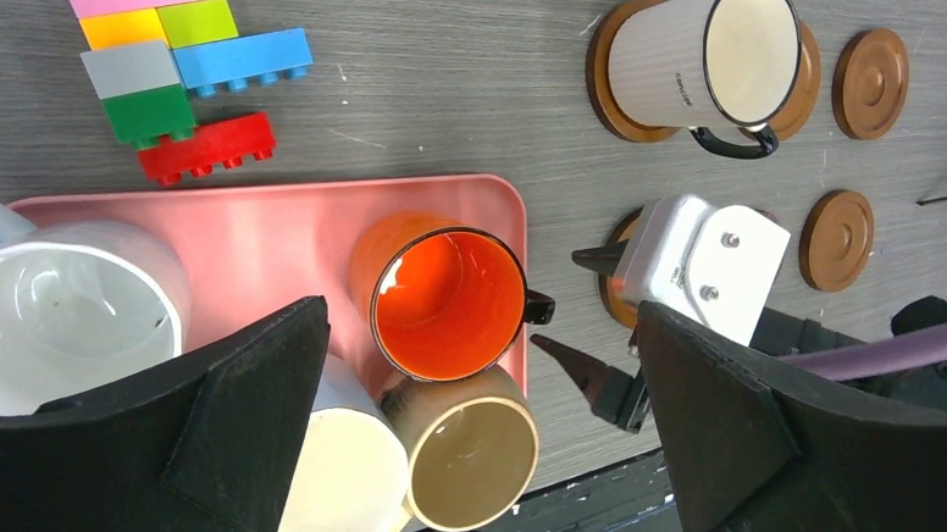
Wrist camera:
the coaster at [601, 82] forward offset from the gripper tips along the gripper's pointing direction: 10 in
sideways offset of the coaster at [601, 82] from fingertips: 3 in to the right
